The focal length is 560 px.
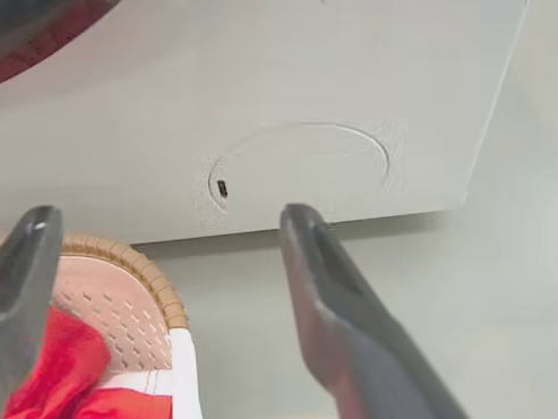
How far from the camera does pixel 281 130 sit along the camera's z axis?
1.071 feet

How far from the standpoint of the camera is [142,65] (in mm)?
271

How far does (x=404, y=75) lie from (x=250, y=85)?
0.08m

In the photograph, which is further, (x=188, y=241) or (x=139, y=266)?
(x=188, y=241)

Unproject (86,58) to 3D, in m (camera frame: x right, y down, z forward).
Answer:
(-0.094, -0.075, 0.261)

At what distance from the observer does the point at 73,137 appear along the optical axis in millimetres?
306

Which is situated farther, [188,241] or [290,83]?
[188,241]

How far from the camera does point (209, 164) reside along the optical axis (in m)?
0.34

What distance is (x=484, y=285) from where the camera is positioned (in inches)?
15.69

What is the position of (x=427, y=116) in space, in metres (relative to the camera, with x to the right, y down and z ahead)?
(0.083, -0.054, 0.335)

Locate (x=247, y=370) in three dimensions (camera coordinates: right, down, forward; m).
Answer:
(-0.022, 0.108, 0.371)

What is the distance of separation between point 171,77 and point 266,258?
0.18m

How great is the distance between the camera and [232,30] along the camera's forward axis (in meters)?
0.26

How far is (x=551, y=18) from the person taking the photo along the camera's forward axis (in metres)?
0.54

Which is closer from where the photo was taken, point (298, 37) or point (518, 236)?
point (298, 37)

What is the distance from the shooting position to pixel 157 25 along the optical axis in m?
0.25

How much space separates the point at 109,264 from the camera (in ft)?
0.85

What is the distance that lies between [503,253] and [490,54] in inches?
6.32

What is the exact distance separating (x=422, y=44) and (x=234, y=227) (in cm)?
17.9

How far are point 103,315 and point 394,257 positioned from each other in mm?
216

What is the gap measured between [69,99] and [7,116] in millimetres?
38
